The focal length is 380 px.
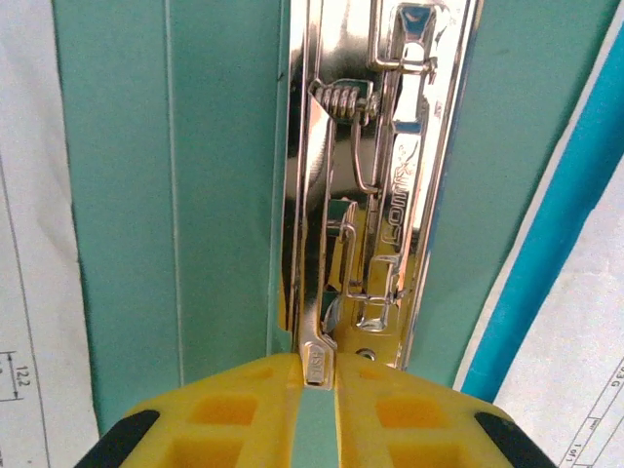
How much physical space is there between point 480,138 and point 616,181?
0.035 metres

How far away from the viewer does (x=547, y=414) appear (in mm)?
105

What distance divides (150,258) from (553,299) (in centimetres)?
9.4

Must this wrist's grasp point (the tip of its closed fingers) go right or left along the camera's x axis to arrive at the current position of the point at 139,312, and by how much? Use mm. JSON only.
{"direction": "left", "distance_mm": 38}

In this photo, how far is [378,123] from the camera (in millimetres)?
70

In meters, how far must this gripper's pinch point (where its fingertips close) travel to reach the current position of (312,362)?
0.008

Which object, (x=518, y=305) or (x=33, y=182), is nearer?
(x=33, y=182)

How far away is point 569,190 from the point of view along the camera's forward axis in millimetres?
85

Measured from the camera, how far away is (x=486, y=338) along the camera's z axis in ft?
0.314

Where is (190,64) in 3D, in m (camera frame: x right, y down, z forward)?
(-0.021, -0.030, 0.068)

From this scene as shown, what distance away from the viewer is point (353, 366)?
0.267ft

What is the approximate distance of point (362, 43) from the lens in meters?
0.066

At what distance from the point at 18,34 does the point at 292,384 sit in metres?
0.082

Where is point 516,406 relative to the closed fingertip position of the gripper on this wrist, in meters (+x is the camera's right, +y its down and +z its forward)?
(0.054, 0.013, 0.008)

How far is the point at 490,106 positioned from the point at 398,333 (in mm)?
52

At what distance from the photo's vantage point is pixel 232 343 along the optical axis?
89 mm

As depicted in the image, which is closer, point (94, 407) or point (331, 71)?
point (331, 71)

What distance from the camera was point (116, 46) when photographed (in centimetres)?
6.6

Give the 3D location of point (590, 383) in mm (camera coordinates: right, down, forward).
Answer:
(77, 41, 104)

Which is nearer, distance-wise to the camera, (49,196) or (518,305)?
(49,196)

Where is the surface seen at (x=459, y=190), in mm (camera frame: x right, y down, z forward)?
(32, -9, 82)

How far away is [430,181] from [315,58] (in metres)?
0.031

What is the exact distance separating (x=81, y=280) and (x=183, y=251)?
2.3 centimetres

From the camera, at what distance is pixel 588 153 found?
82mm
